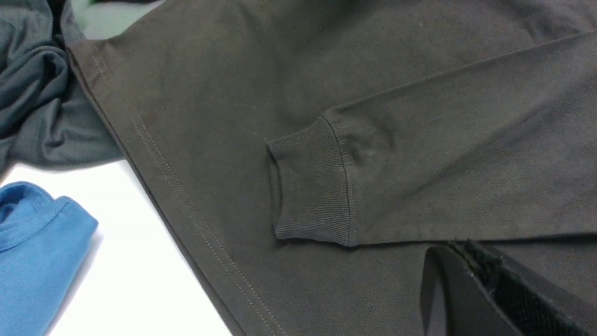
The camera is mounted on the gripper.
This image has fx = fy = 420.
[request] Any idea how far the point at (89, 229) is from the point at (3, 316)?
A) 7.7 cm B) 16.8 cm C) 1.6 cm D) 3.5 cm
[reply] A) 7.7 cm
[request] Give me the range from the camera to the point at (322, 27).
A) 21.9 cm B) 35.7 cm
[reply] B) 35.7 cm
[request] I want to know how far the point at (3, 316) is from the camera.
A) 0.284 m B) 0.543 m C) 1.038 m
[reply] A) 0.284 m
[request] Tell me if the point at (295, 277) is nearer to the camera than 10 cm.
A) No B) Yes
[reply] A) No
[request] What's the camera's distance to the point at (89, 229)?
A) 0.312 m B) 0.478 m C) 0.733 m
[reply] A) 0.312 m
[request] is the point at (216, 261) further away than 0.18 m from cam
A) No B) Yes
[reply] B) Yes
